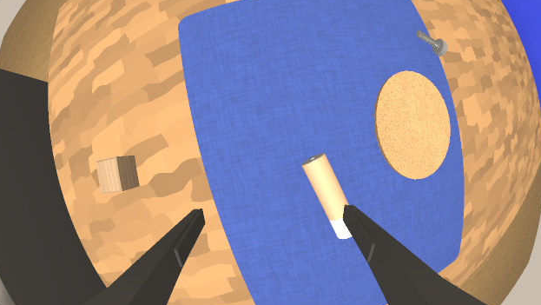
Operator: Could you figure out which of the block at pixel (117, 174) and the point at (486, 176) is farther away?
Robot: point at (486, 176)
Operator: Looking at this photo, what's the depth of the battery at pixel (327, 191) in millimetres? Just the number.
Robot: 127
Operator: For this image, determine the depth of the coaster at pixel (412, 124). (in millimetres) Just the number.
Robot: 142
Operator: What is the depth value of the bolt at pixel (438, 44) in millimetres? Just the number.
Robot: 131
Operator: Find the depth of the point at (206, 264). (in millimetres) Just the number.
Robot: 147
